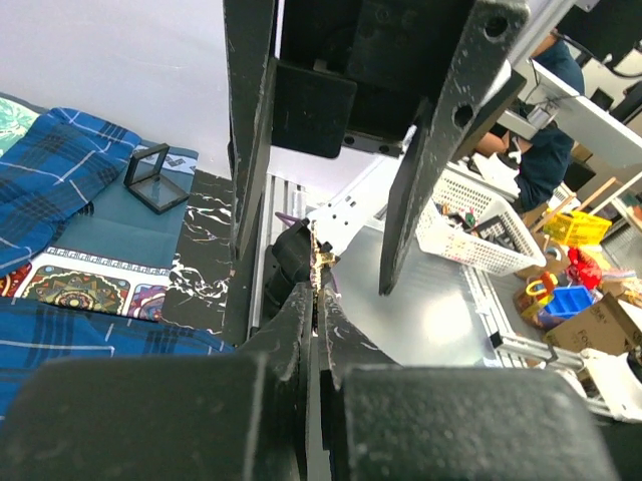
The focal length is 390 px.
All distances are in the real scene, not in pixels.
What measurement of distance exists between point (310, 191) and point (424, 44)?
0.716 metres

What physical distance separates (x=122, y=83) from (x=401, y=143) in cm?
64.8

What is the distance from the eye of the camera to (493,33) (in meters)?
0.145

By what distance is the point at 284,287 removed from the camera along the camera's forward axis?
1.919ft

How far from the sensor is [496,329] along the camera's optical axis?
33.15 inches

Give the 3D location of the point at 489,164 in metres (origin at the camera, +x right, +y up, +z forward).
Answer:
(0.606, 0.289, 1.418)

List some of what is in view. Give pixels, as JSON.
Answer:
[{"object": "brooch", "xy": [323, 259]}]

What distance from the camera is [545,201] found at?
166.4cm

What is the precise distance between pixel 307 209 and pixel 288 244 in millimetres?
306

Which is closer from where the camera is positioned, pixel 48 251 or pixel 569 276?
pixel 48 251

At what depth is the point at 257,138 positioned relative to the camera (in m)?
0.162

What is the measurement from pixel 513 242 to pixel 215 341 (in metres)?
0.828

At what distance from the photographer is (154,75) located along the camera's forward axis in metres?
0.673

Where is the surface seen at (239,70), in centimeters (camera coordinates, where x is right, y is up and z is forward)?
(-3.3, 6.9, 15.4)

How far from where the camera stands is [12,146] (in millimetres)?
569

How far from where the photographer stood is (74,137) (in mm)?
622

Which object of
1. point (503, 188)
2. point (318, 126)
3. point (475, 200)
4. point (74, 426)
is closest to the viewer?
point (74, 426)

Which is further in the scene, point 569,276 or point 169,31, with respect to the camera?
point 569,276
